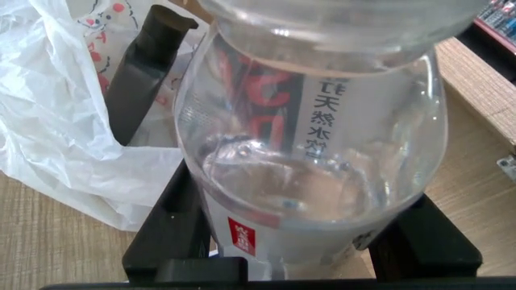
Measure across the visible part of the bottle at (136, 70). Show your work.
Actual size ≈ 3.5 cm
Endpoints: (121, 61), (160, 84)
Apparent size = sqrt((160 - 121)^2 + (84 - 61)^2) = 45 px
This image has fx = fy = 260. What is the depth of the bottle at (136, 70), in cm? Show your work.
Depth = focal length * actual size / apparent size = 260 * 3.5 / 45 = 20.2 cm
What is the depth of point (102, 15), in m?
0.276
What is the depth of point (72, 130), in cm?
14.8
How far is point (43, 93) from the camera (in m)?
0.143
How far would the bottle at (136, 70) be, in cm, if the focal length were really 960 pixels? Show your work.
Depth = focal length * actual size / apparent size = 960 * 3.5 / 45 = 74.7 cm
